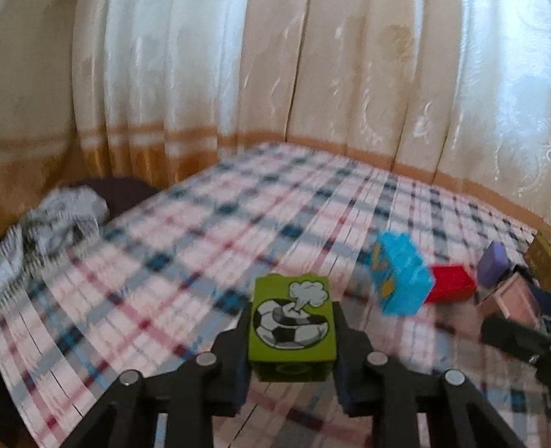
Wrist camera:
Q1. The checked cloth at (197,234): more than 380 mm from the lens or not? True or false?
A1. False

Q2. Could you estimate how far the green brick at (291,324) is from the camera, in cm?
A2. 9.0 cm

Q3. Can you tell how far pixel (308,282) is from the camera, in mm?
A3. 104 mm

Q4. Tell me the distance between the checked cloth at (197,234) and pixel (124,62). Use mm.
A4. 691 mm

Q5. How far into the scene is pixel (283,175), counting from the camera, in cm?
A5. 39.7 cm

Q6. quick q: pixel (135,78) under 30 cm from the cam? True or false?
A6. False

